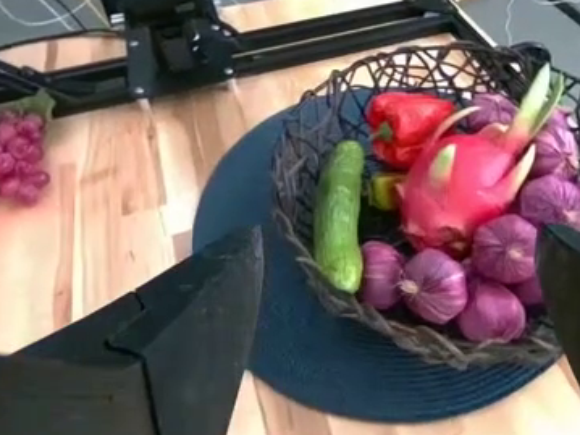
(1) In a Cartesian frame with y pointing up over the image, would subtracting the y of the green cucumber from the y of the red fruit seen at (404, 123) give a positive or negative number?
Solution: positive
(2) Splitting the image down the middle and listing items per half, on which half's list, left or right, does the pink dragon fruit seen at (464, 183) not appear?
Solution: left
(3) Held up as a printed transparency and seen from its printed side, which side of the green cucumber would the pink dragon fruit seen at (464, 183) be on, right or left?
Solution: right
